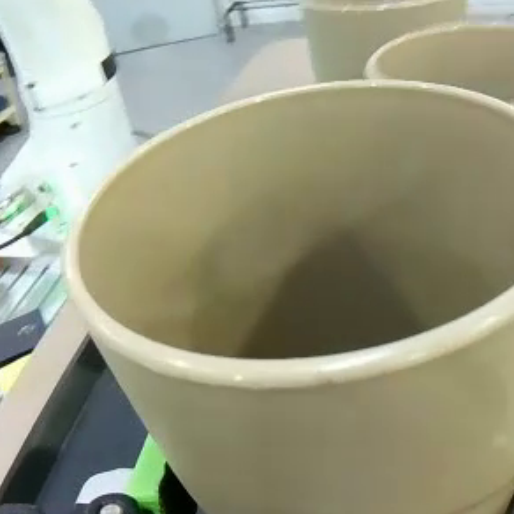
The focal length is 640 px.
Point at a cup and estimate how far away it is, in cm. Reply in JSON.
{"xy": [359, 11], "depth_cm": 27.4}
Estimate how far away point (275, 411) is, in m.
0.07
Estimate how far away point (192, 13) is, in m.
3.91
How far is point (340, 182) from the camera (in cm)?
13.2
